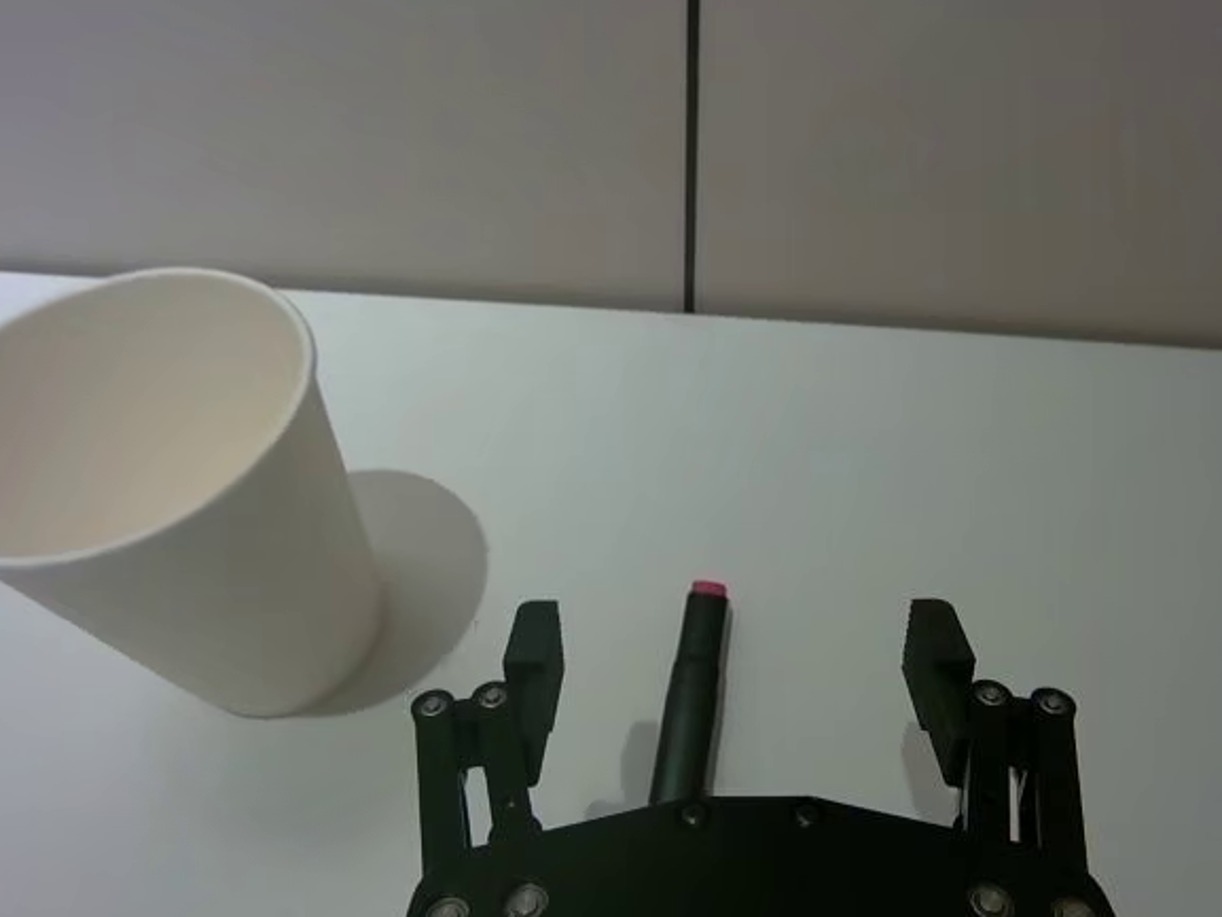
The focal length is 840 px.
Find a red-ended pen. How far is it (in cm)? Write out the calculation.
Position in the image: (691, 685)
Edge pixels: (667, 690), (724, 699)
Size in the image = √((724 - 667)² + (699 - 690)²) = 58 px
True size ≈ 1.7 cm
Distance = focal length · true size / size in the image = 840 · 1.7 / 58 = 24.6 cm
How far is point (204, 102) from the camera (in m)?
0.309
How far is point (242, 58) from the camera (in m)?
0.293
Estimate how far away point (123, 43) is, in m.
0.293
